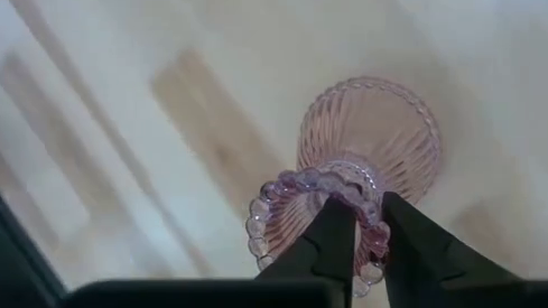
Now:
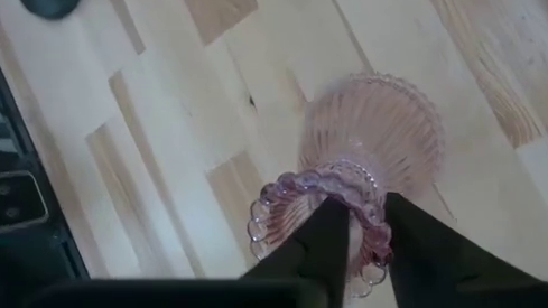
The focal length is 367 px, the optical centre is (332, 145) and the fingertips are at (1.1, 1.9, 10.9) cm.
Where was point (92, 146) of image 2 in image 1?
[7, 86]
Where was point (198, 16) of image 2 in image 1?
out of view
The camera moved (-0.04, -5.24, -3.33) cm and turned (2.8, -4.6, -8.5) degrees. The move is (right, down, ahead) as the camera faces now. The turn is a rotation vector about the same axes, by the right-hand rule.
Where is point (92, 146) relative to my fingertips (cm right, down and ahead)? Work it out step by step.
Same point in image 1: (7, 86)
Lens distortion: small
Without the rotation = (7, 86) rotated by (-2.8, 4.6, 8.5) degrees = (69, 65)
Disparity in y = 65 - 146 = -81 px
Pixels from centre = 65 - 145 = -80 px
Depth = (focal length · move down - pixels from centre · move ahead) / disparity = (367 · (-5.24) - (-80) · (-3.33)) / (-81) = (-1923.08 - 266.4) / (-81) = -2189.48 / (-81) = 27.0 cm
Right of the camera = (x - centre x) · depth / focal length = (92 - 332) · 27.0 / 367 = -17.7 cm
Down from the camera = (y - centre y) · depth / focal length = (146 - 145) · 27.0 / 367 = 0.1 cm
From the fingertips = (right, down, depth) - fingertips = (-17.7, 0.1, 27.0) - (1.1, 1.9, 10.9) = (-18.8, -1.8, 16.1) cm
Would closing now pinch that exact spot? no
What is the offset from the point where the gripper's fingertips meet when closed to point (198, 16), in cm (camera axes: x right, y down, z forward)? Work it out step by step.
Same point in image 1: out of view, so can't triangulate
Depth ≈ 23.8 cm
Right of the camera = (x - centre x) · depth / focal length = (198 - 332) · 23.8 / 367 = -8.7 cm
Down from the camera = (y - centre y) · depth / focal length = (16 - 145) · 23.8 / 367 = -8.4 cm
From the fingertips = (right, down, depth) - fingertips = (-8.7, -8.4, 23.8) - (1.1, 1.9, 10.9) = (-9.8, -10.3, 12.9) cm
Would closing now pinch that exact spot? no
